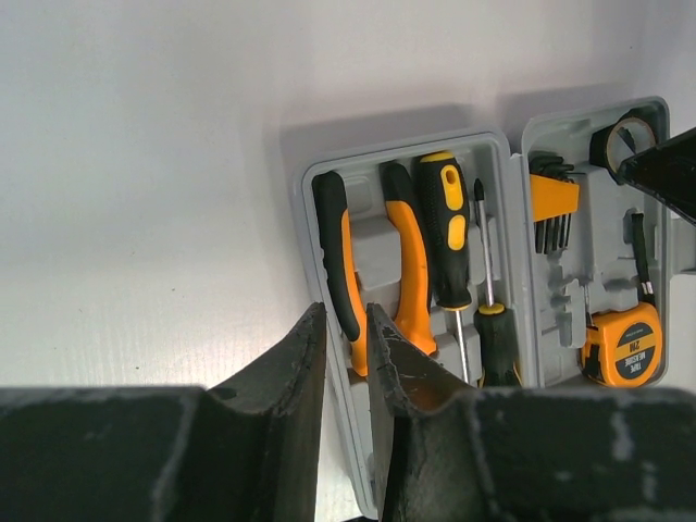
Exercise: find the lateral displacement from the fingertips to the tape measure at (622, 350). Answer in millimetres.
185 to the right

